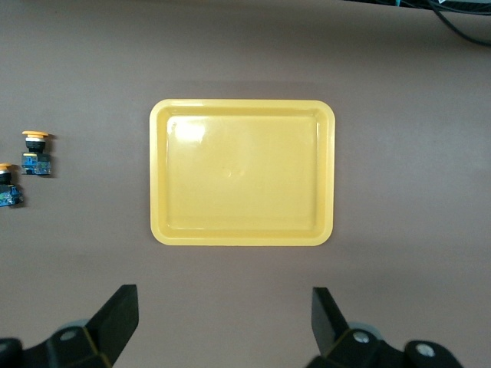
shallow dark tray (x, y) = Not visible.
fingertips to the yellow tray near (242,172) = Right 0 inches, up 1 inch and forward 16 inches.
